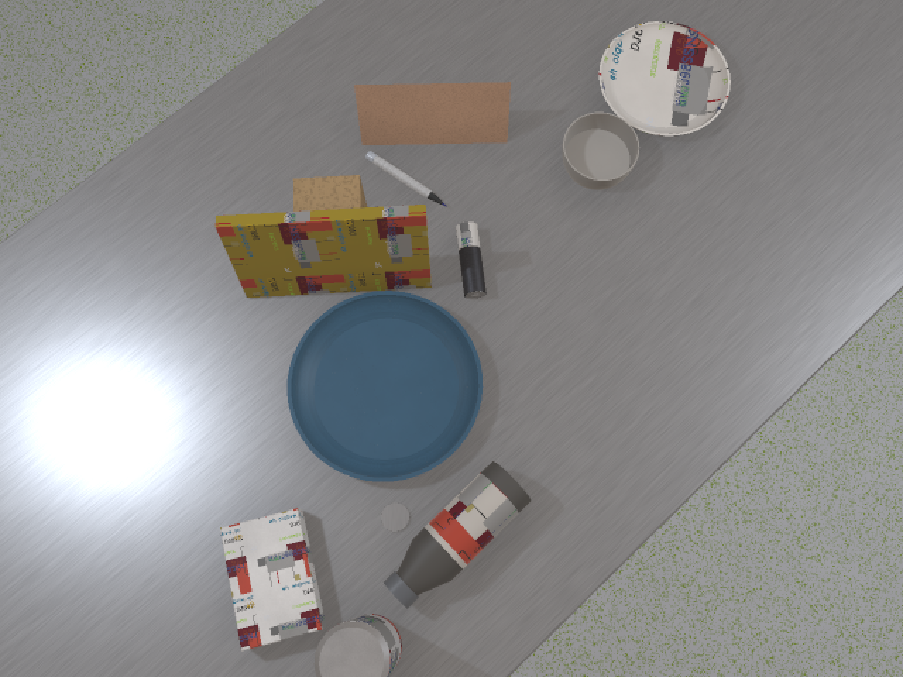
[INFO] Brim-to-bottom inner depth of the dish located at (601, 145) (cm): 2.4
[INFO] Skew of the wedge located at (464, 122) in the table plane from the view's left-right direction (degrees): 1
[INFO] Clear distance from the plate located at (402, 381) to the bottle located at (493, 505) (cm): 2.9
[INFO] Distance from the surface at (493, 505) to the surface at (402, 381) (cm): 14.7
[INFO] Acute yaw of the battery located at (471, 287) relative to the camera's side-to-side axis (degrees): 83
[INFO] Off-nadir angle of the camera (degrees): 16
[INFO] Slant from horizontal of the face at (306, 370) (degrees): 35
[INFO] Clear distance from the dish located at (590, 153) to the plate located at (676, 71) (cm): 0.6
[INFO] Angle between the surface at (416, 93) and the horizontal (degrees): 72
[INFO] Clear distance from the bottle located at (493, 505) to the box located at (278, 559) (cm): 5.7
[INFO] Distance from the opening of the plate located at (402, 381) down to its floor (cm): 1.6
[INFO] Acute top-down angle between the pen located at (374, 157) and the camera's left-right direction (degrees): 36
